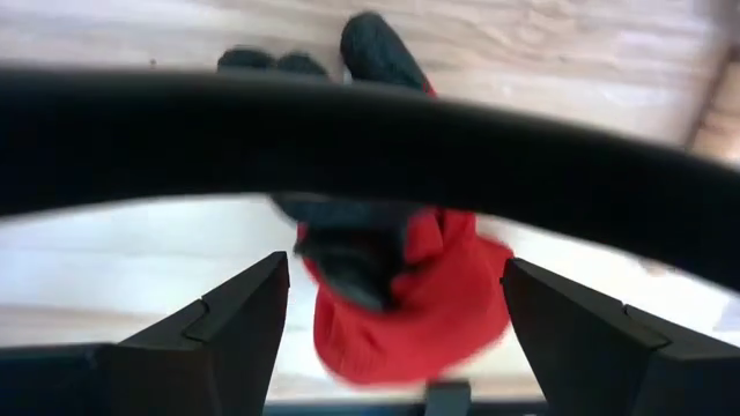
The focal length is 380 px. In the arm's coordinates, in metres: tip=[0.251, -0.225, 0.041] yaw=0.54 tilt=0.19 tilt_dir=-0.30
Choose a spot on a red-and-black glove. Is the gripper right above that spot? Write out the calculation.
Red-and-black glove: pixel (398, 283)
Going straight down, the gripper lands at: (404, 270)
Gap right in the picture ≈ -0.002 m
Gap up in the picture ≈ -0.005 m
Picture right, in the arm's axes = (cos(yaw), sin(yaw)) = (cos(0.54), sin(0.54)) = (0.858, 0.514)
Picture up, in the arm's axes = (-sin(yaw), cos(yaw)) = (-0.514, 0.858)
Move = gap right * picture right + gap up * picture up = -0.002 * (0.858, 0.514) + (-0.005) * (-0.514, 0.858) = (0.001, -0.005) m
Goal = tip + move = (0.251, -0.225) + (0.001, -0.005) = (0.252, -0.230) m
Length of the move = sqrt(0.001^2 + (-0.005)^2) = 0.005 m
Lined up (within 0.02 m)? 0.005 < 0.02, so yes
